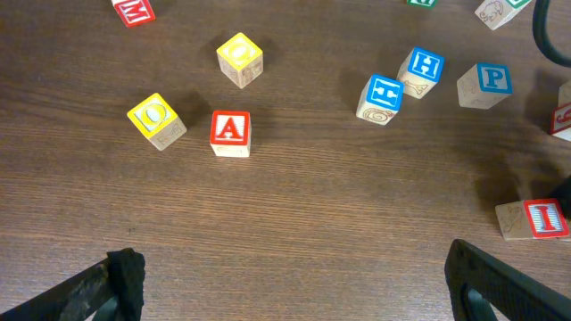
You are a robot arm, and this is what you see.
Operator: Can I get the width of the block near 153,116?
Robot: 41 mm
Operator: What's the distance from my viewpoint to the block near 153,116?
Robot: 235 mm
